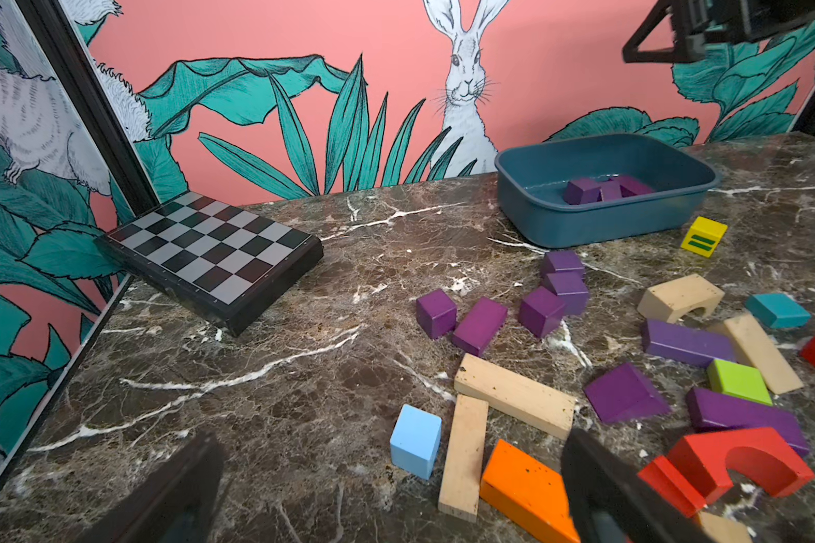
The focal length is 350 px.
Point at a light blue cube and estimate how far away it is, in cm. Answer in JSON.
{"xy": [417, 426], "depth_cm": 24.4}
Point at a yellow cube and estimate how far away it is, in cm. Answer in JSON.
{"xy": [707, 230], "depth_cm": 39.2}
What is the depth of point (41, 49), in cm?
42.7
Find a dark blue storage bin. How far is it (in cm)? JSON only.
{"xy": [538, 167], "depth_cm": 52.0}
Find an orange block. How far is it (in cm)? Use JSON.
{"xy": [520, 484], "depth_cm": 21.4}
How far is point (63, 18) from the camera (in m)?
0.43
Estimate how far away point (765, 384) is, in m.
0.28
